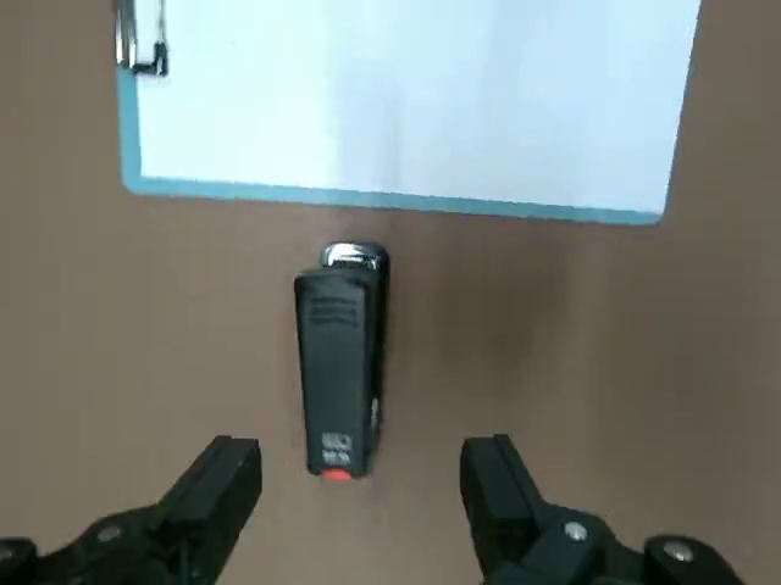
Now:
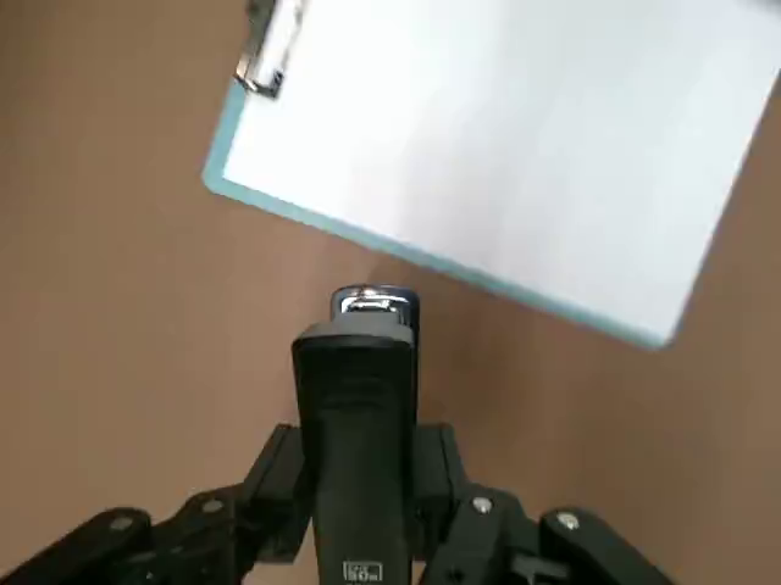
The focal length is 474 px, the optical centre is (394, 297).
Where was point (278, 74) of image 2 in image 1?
[160, 46]
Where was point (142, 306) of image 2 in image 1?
[113, 330]
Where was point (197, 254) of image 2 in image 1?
[147, 263]
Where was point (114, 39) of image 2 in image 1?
out of view
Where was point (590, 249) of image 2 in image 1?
[555, 134]
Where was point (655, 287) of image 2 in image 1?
[641, 154]
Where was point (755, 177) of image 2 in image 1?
out of view
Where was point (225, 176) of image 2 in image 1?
[144, 173]
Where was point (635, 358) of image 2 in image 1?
[637, 240]
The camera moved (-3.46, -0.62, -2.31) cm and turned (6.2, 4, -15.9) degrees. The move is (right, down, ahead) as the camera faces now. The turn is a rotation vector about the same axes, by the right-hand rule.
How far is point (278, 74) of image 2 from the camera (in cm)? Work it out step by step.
Match in image 1: (160, 46)
Lens distortion: small
Corrected for the turn = (160, 46) rotated by (-6.2, -4, 15.9) degrees = (203, 45)
Disparity in x = 203 − 278 = -75 px
Pixels from centre = 203 − 394 = -191 px
Depth = (focal length × move right − pixels from centre × move ahead) / disparity = (474 × (-3.46) − (-191) × (-2.31)) / (-75) = (-1640.04 − 441.21) / (-75) = -2081.25 / (-75) = 27.8 cm
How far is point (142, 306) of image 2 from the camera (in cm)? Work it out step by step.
Match in image 1: (113, 330)
Lens distortion: small
Corrected for the turn = (113, 330) rotated by (-6.2, -4, 15.9) degrees = (60, 297)
Disparity in x = 60 − 142 = -82 px
Pixels from centre = 60 − 394 = -334 px
Depth = (focal length × move right − pixels from centre × move ahead) / disparity = (474 × (-3.46) − (-334) × (-2.31)) / (-82) = (-1640.04 − 771.54) / (-82) = -2411.58 / (-82) = 29.4 cm
